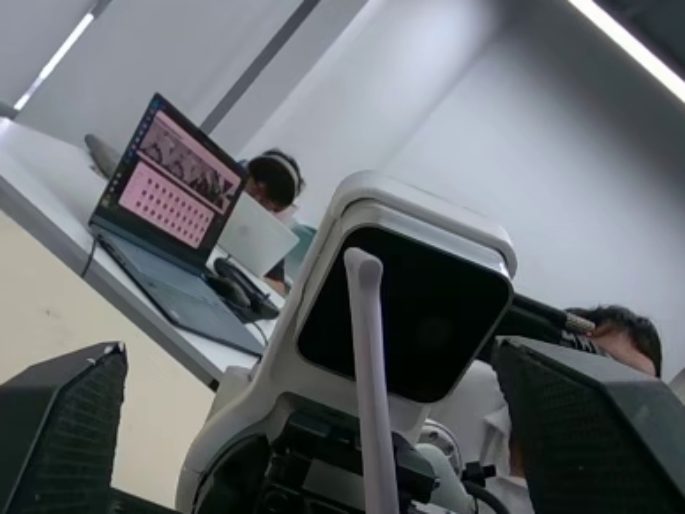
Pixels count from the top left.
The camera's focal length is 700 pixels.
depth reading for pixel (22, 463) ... 6.0 cm
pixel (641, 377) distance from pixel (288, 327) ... 9.8 cm
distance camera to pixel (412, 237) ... 15.1 cm
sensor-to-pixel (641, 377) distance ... 8.0 cm
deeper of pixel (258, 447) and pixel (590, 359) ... Pixel (258, 447)
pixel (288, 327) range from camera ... 16.6 cm
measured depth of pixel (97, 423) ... 8.4 cm
